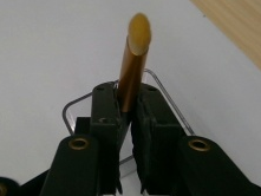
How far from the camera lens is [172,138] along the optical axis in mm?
79

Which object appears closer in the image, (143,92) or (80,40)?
(143,92)

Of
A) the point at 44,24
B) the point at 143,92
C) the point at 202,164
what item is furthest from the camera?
the point at 44,24

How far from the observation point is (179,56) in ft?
0.938

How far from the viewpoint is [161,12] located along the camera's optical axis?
307 mm

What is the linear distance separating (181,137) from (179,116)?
0.607 feet

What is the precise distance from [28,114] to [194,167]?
0.218 meters

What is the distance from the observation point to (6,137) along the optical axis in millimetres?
239

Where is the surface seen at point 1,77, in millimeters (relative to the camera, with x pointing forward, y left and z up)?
(263, 140, 22)

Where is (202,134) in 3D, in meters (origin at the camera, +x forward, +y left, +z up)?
(0.255, -0.067, -0.034)

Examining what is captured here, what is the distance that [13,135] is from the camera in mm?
240

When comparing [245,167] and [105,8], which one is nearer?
[245,167]

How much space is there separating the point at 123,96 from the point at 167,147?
0.026 m

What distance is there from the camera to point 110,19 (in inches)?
11.75

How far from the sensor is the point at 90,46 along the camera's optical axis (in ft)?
0.929

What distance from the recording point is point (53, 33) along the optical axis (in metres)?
0.287

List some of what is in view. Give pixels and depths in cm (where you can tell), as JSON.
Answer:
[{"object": "organiser", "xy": [169, 98]}, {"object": "brush", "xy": [132, 68], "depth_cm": 8.6}]

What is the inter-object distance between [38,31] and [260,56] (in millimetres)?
262
